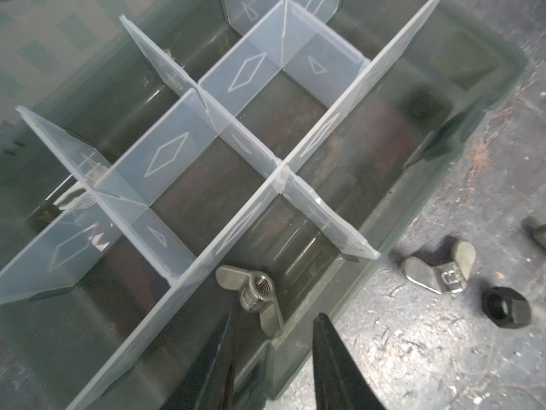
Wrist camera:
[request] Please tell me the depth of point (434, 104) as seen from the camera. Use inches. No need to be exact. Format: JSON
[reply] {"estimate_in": 7}
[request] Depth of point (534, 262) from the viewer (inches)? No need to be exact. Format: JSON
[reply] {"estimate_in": 6}
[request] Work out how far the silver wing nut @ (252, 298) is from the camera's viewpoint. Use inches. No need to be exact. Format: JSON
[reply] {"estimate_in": 5}
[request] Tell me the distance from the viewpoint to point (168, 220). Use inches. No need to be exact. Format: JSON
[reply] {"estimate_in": 7}
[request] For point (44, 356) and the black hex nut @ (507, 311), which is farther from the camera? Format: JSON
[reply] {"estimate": "black hex nut @ (507, 311)"}
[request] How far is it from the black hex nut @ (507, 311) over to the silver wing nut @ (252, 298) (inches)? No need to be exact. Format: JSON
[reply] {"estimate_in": 6}
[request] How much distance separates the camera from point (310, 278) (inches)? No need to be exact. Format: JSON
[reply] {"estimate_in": 6}
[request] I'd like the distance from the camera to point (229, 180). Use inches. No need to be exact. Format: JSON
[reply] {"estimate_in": 7}
